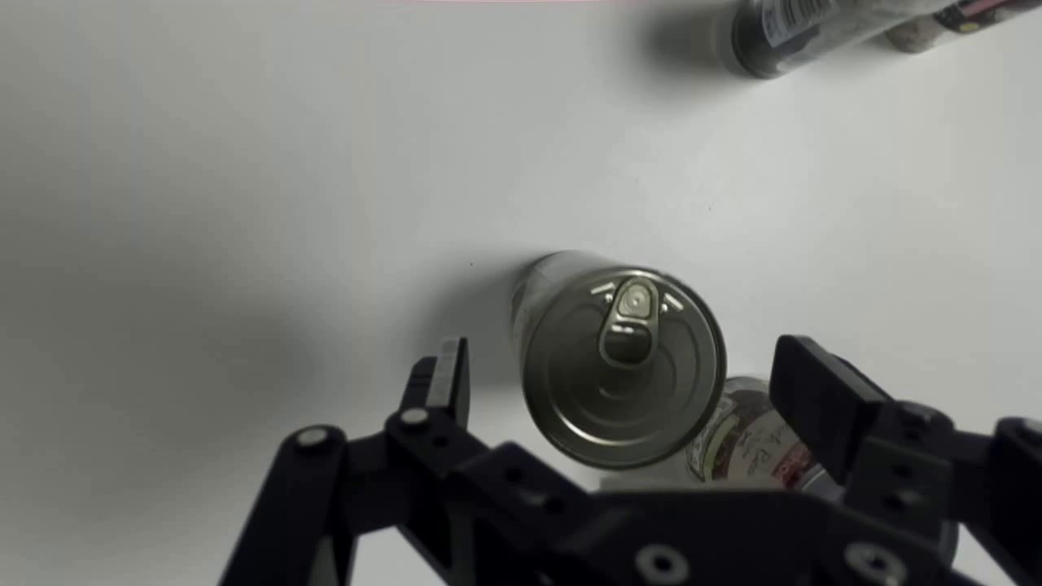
Seen by the camera, which item is not farther right, the pull-tab or the small cylindrical bottle at [953, 27]? Return JSON. Answer: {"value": "the pull-tab"}
To have a horizontal scan of the image reach the pull-tab before the small cylindrical bottle at [953, 27], should it begin at the right or left edge? Return JSON. Answer: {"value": "left"}
If someone viewed this photo upside down, would the small cylindrical bottle at [953, 27] look lower than the pull-tab to them? Return JSON. Answer: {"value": "yes"}
In a camera frame with z pointing forward, is the z-offset from the small cylindrical bottle at [953, 27] to the pull-tab positive or negative? Return JSON. Answer: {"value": "negative"}
